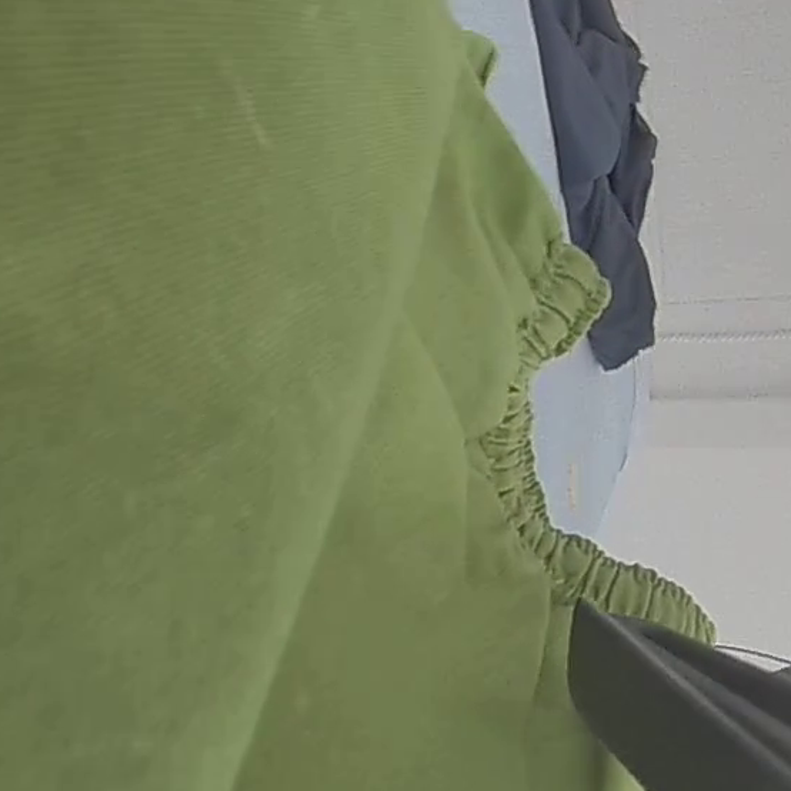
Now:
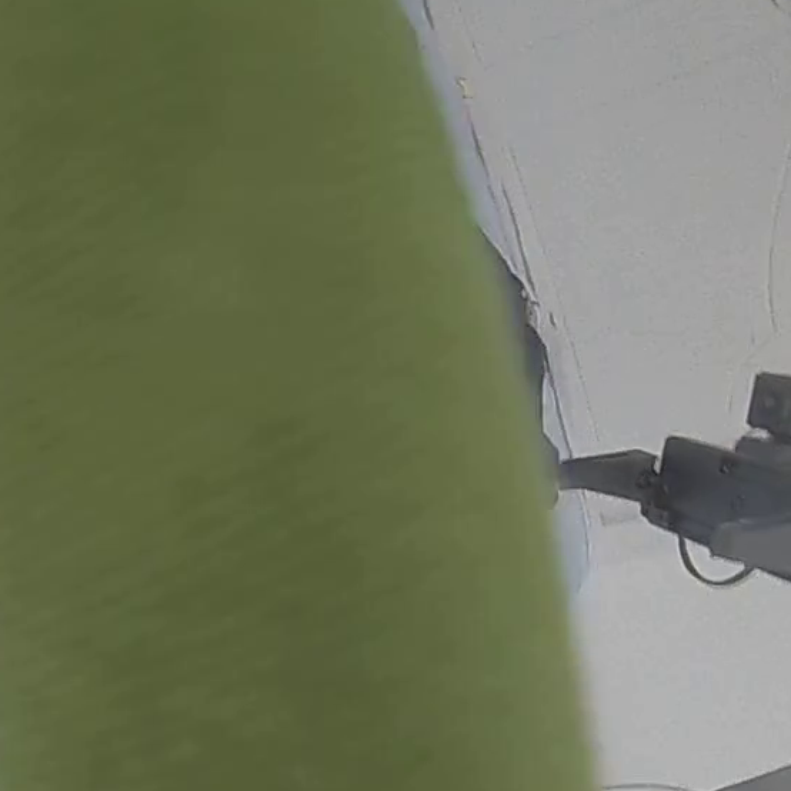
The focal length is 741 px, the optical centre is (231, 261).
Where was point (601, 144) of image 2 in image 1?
out of view
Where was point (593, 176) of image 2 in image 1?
out of view
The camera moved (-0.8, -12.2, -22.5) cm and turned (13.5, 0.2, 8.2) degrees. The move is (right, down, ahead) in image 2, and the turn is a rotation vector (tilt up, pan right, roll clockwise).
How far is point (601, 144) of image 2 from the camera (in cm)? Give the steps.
In image 1: out of view, so can't triangulate
Depth ≈ 104.2 cm
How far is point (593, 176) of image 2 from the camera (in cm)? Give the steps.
In image 1: out of view, so can't triangulate
Depth ≈ 104.8 cm
